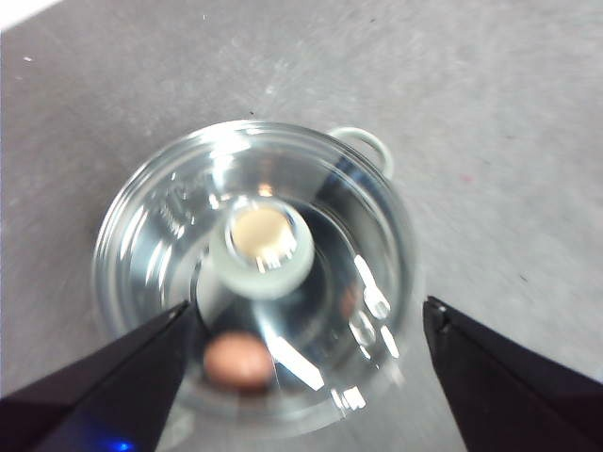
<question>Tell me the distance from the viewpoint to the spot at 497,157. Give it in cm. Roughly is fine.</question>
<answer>I'd say 53 cm.</answer>
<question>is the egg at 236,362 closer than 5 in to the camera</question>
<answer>nope</answer>
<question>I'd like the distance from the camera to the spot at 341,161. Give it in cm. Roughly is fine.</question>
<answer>I'd estimate 37 cm.</answer>
